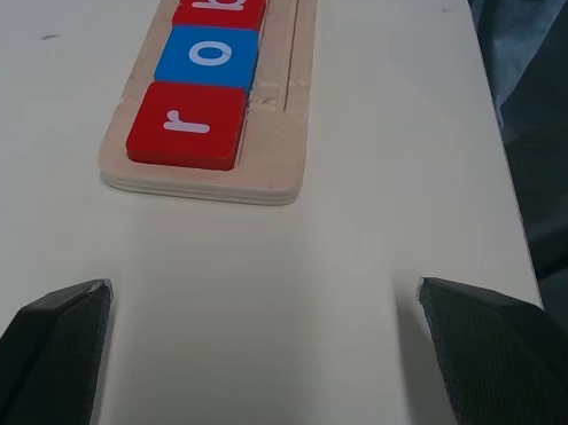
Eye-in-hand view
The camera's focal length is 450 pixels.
The estimated width of the block at (187, 125) is 3.2 cm.
